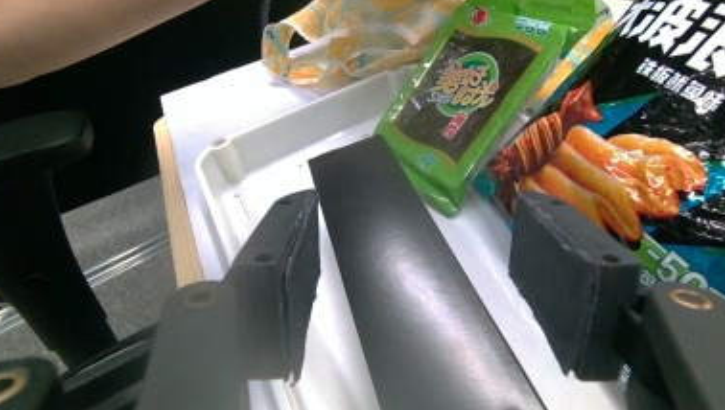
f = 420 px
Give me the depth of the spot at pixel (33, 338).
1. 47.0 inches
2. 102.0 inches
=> 1. 47.0 inches
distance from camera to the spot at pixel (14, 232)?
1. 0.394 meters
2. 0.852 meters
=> 1. 0.394 meters
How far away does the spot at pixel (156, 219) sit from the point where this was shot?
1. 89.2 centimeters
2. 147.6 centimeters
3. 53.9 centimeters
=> 2. 147.6 centimeters
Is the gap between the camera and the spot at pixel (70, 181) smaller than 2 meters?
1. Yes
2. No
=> 1. Yes
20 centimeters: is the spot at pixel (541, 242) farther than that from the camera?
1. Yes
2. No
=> 2. No
